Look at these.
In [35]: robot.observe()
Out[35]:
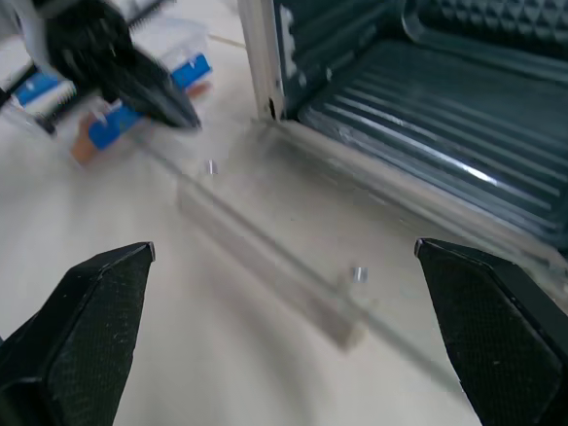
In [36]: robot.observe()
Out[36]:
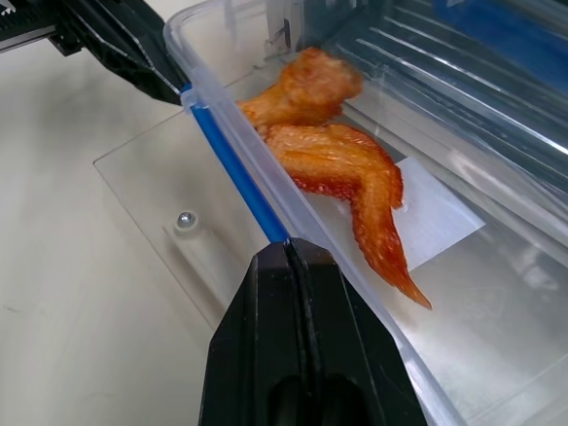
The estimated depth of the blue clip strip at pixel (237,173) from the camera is twelve centimetres.
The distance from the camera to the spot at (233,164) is thirteen centimetres.
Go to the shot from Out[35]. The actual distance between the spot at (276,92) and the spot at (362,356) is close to twenty centimetres.
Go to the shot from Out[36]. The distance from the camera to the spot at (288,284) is seven centimetres.
